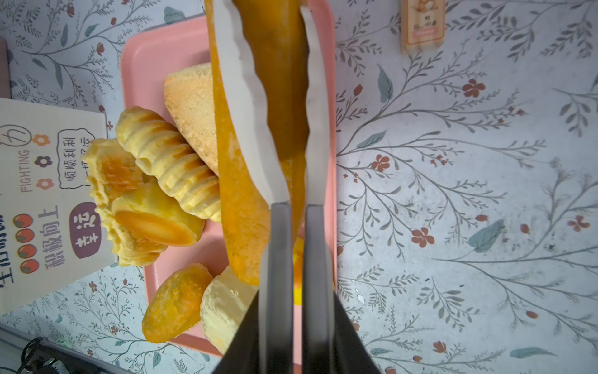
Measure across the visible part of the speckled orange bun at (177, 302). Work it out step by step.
Real size: about 9.0 cm
Endpoints: (162, 342), (193, 263)
Apparent size = sqrt((193 - 162)^2 + (342 - 263)^2) = 85 px
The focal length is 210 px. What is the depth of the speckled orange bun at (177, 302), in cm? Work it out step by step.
Depth = focal length * real size / apparent size = 210 * 9.0 / 85 = 22.2 cm
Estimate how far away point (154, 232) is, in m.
0.222
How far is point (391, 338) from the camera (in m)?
0.217
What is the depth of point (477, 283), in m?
0.188
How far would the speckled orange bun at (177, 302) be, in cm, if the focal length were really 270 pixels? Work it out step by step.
Depth = focal length * real size / apparent size = 270 * 9.0 / 85 = 28.6 cm
